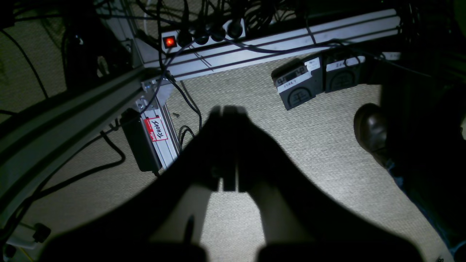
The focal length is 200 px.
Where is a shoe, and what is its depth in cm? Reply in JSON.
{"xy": [369, 117], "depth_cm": 61.9}
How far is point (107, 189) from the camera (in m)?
0.829
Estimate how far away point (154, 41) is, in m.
0.486
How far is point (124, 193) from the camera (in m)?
0.840
